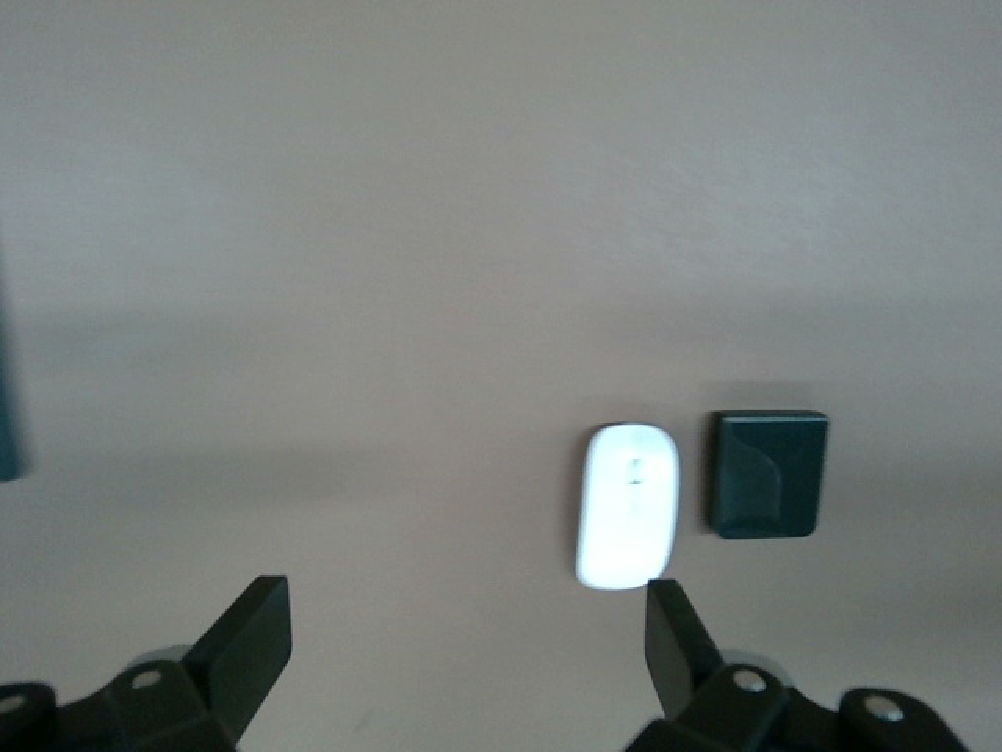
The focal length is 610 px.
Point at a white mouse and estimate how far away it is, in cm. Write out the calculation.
Location: (631, 462)
Endpoints: (622, 587), (636, 423)
Apparent size = √((636 − 622)² + (587 − 423)²) = 165 px
Real size ≈ 10.9 cm
Depth = focal length × real size ÷ apparent size = 610 × 10.9 ÷ 165 = 40.3 cm
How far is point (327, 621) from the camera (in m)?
0.40
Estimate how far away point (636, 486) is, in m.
0.37
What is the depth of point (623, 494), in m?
0.37
